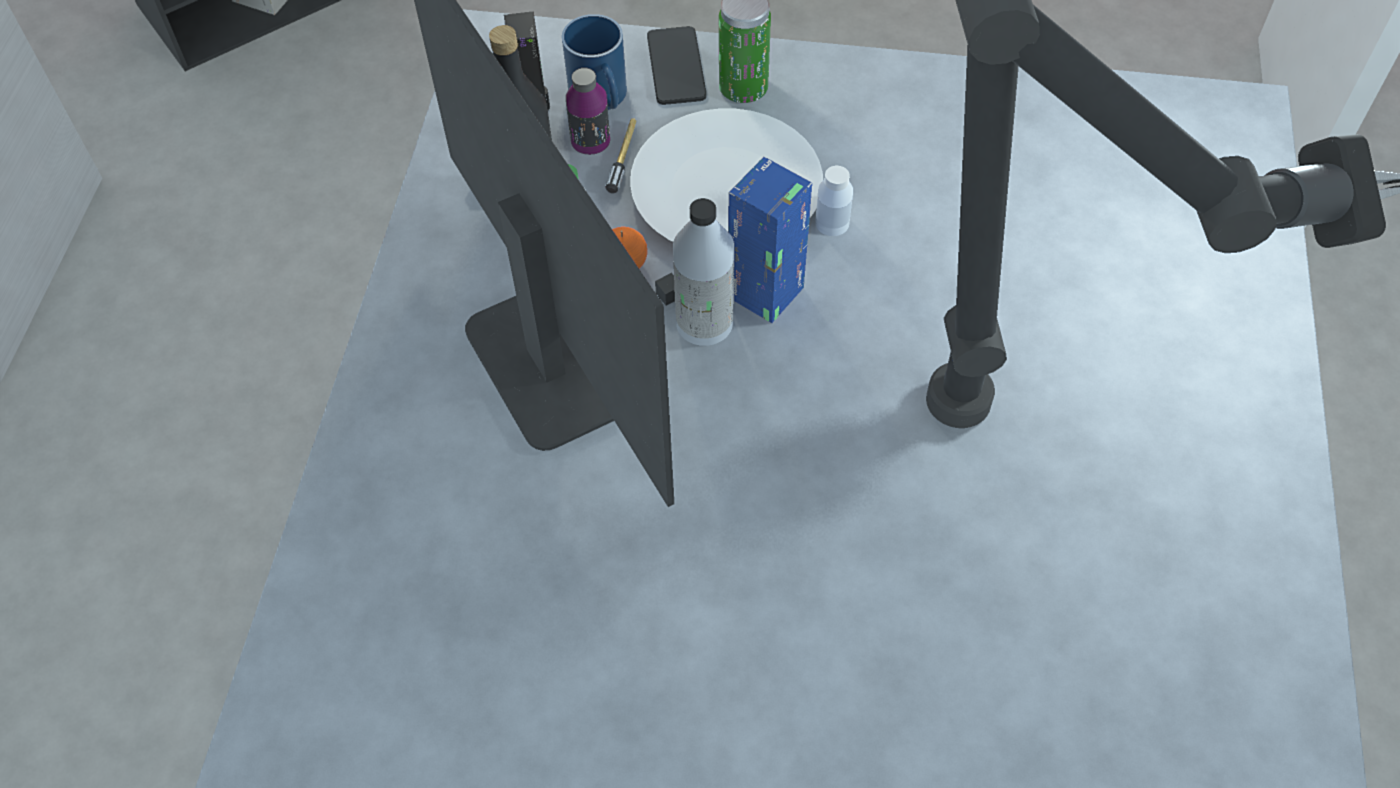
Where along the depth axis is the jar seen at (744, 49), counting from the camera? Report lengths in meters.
1.85 meters
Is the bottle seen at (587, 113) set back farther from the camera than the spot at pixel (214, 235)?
no
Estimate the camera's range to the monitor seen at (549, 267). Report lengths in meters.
1.52 meters
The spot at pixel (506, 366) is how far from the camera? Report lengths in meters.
1.69 meters
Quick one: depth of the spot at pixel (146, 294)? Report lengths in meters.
2.78 meters
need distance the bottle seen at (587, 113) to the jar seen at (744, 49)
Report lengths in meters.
0.22 meters
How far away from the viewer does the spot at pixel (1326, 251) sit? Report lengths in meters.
2.80 meters
